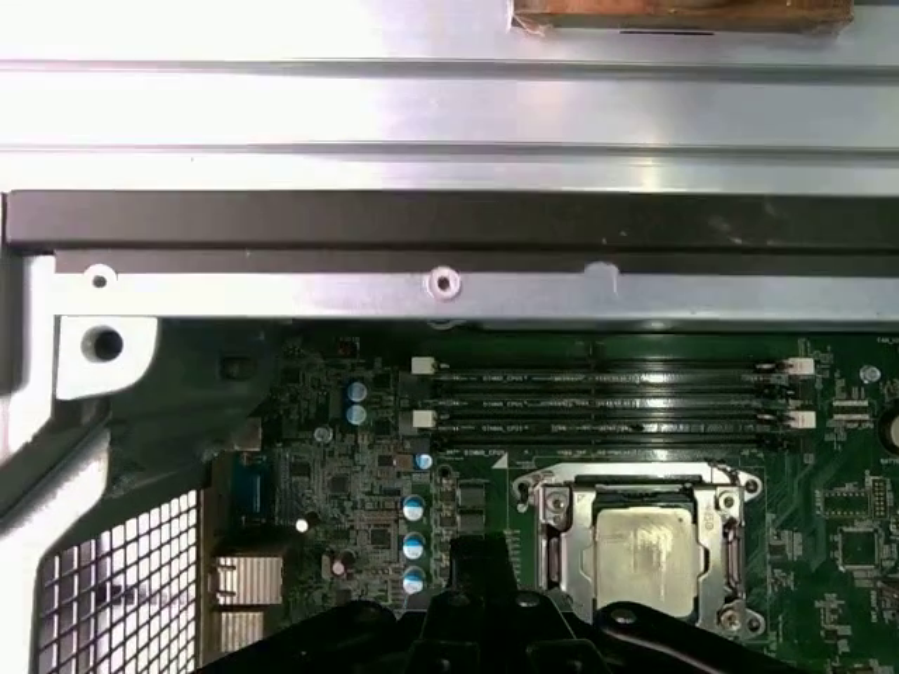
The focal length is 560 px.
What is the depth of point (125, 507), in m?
0.14
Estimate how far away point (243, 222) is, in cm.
8.0
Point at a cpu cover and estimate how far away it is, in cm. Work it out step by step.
Location: (725, 555)
Edges: (536, 552), (742, 550)
Size in pixels = √((742 − 536)² + (552 − 550)²) = 206 px
Physical size ≈ 8.2 cm
Distance from the camera = focal length × physical size / size in pixels = 560 × 8.2 / 206 = 22.3 cm
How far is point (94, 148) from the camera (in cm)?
25.6
